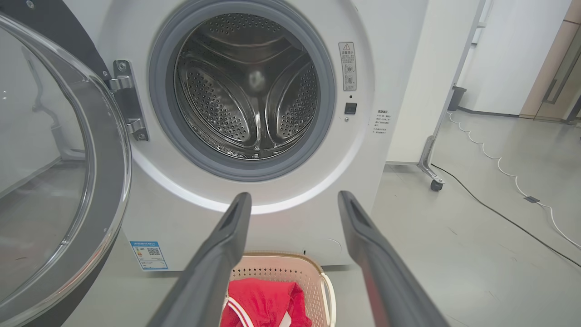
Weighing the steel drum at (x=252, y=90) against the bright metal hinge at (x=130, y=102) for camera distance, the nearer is the bright metal hinge.
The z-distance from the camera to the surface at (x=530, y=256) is 80.0 centimeters.
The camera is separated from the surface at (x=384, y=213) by 101.6 centimeters.
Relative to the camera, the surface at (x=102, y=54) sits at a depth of 33.9 centimeters.
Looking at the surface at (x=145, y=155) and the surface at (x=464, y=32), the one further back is the surface at (x=464, y=32).
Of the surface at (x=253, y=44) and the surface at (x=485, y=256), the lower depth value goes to the surface at (x=253, y=44).
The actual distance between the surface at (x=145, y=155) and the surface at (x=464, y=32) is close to 131.0 centimeters.
